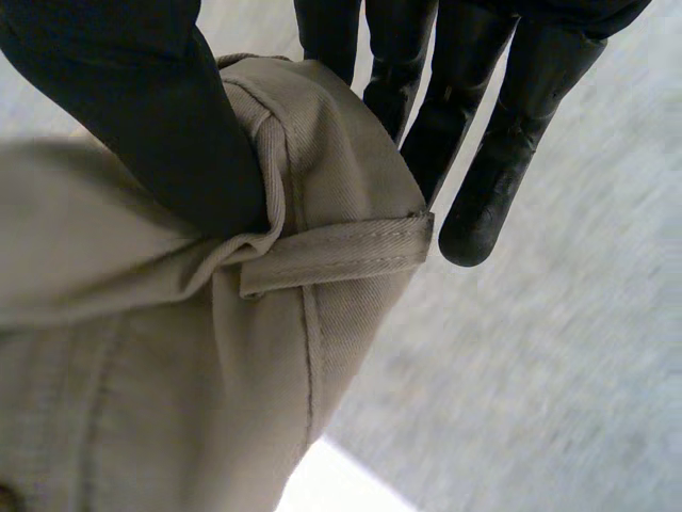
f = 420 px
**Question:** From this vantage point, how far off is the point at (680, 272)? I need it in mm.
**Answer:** It's about 545 mm away.

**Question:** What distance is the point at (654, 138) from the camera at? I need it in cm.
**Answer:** Estimated at 54.1 cm.

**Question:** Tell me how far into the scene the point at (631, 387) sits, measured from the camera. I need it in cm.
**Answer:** I'd estimate 55.9 cm.

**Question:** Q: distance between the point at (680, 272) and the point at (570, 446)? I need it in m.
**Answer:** Best guess: 0.274 m.

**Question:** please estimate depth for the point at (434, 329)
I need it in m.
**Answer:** Close to 0.585 m.

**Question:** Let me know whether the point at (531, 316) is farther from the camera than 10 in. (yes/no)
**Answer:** yes

